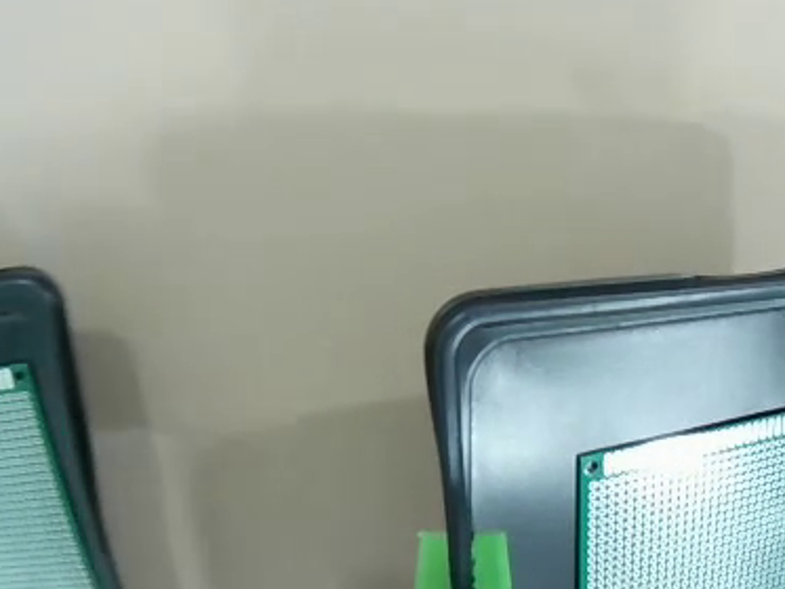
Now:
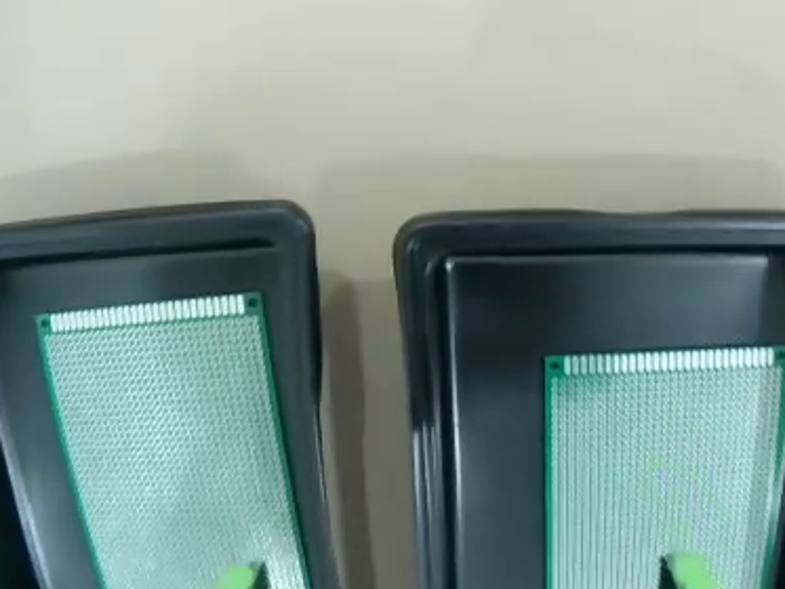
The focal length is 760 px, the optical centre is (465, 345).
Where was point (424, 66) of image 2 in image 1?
[192, 84]
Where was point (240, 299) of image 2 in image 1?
[8, 373]
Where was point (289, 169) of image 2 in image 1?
[47, 217]
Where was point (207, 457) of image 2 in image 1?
[1, 544]
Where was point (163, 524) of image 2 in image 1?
out of view
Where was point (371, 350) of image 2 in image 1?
[158, 417]
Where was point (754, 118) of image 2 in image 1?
[587, 120]
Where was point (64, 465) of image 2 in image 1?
out of view
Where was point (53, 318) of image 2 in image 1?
out of view
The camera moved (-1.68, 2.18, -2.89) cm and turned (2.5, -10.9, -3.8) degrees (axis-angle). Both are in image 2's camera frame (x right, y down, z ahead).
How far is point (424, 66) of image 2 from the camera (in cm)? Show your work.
Same point in image 1: (192, 84)
Lens distortion: too large to triangulate
Depth by eye ≈ 20.9 cm
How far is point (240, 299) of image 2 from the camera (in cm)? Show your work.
Same point in image 1: (8, 373)
Lens distortion: too large to triangulate
Depth by eye ≈ 22.1 cm
